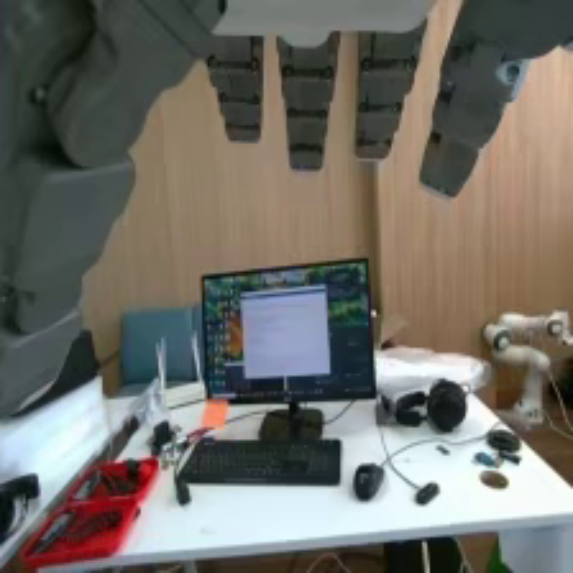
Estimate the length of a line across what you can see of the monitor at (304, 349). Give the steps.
Real span ≈ 52.5 cm
Opposite edges: (205, 356), (368, 346)
Apparent span = √((368 - 205)² + (356 - 346)²) = 163 px
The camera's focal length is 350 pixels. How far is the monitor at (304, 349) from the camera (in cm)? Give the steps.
Depth = focal length · real span / apparent span = 350 · 52.5 / 163 = 112.7 cm
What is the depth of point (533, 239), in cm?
258.3
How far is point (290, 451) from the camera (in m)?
1.00
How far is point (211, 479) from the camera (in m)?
0.94
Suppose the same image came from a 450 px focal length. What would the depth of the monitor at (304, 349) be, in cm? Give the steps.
Depth = focal length · real span / apparent span = 450 · 52.5 / 163 = 144.9 cm
